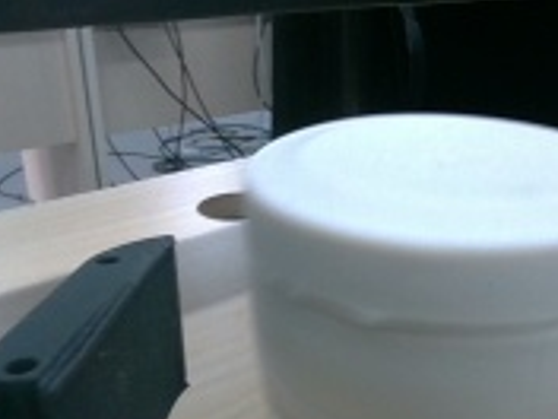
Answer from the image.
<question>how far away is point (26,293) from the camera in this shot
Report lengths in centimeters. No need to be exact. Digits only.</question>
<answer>38</answer>
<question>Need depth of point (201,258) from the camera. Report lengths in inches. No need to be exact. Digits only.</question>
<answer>16</answer>
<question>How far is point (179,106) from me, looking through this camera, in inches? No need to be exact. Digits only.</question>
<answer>58</answer>
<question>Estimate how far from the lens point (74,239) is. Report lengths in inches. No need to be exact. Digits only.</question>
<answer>17</answer>
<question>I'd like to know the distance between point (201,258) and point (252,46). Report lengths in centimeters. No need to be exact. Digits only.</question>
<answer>119</answer>
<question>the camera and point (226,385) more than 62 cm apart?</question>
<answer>no</answer>
